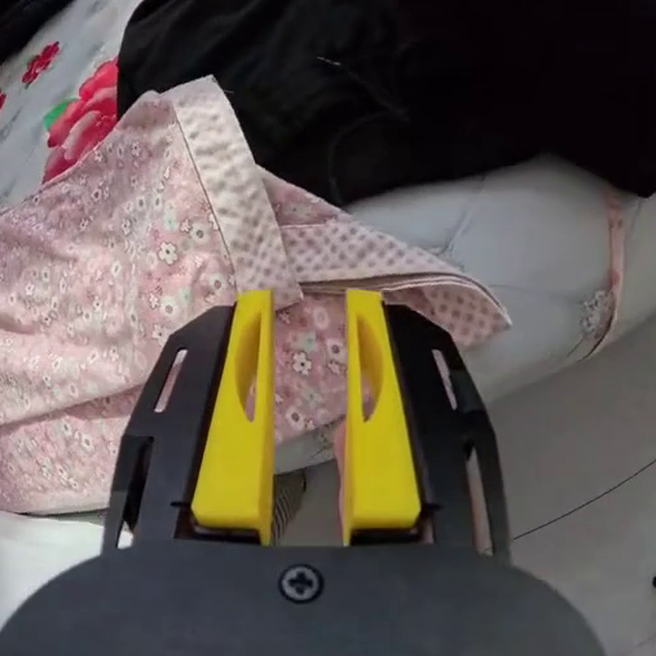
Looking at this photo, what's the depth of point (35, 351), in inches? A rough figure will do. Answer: Approx. 10 in.
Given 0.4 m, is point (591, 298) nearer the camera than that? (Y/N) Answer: Y.
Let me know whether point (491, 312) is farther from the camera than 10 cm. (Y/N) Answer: Y.
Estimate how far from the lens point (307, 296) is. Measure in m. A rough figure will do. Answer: Approx. 0.22 m.
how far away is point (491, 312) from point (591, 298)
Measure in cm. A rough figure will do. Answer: Approx. 9 cm.
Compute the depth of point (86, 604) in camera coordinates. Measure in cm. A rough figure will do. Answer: Approx. 4 cm.
